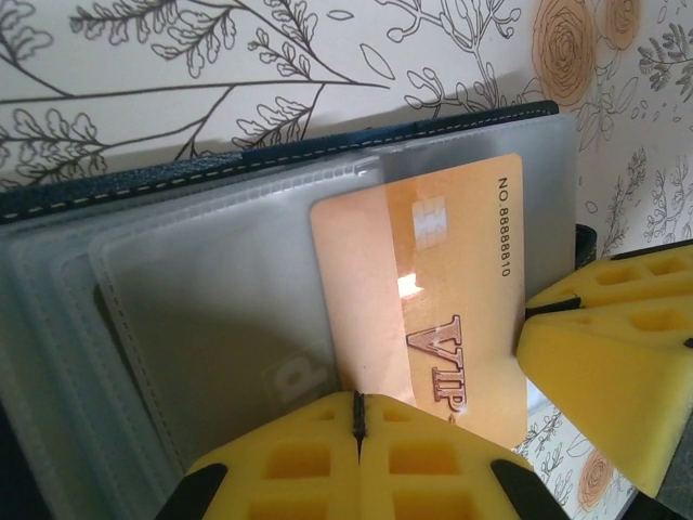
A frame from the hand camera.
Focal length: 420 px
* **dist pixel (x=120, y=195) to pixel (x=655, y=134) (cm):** 21.9
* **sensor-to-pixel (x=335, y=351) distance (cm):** 8.7
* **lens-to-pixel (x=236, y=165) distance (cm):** 8.0
